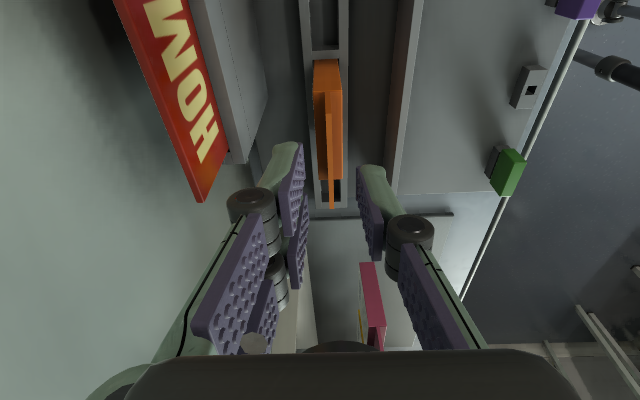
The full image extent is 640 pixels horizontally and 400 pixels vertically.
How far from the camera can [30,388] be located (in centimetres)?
8.9

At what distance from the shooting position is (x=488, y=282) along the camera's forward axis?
5.928 ft

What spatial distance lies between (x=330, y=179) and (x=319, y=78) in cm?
6.9

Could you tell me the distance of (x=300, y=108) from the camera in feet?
0.884

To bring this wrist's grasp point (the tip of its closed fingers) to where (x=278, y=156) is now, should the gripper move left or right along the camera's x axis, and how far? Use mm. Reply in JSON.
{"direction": "left", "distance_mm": 22}

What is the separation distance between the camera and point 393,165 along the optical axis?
25.7 centimetres

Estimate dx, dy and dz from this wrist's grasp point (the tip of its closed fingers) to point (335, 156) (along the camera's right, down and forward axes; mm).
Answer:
(6, -31, 77)

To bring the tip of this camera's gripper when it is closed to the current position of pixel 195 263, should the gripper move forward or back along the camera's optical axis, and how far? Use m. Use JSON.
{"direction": "forward", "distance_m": 0.068}

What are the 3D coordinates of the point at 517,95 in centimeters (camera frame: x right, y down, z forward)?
(16.6, -8.8, 25.4)

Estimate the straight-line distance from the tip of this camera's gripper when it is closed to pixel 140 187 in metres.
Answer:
0.093

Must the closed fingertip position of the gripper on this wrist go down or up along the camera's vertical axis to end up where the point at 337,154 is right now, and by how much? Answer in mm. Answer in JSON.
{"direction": "up", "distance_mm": 32}

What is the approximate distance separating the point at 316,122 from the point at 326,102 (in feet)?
0.090

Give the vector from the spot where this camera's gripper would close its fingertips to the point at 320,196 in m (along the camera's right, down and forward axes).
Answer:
(-0.005, -0.005, 0.182)

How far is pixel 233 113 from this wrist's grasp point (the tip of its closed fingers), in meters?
0.076

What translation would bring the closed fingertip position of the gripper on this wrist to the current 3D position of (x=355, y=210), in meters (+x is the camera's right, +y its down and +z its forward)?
(0.037, 0.011, 0.224)

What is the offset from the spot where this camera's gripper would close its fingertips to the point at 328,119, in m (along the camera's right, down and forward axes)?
(-0.001, -0.043, 0.025)

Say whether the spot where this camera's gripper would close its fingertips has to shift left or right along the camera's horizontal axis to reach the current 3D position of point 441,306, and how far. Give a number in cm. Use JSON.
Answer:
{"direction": "right", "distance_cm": 2.3}

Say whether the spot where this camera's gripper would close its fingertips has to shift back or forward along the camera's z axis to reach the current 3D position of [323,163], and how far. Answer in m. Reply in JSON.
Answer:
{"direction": "forward", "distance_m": 0.081}

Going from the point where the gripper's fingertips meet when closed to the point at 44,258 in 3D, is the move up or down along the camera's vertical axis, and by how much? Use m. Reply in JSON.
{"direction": "down", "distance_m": 0.017}
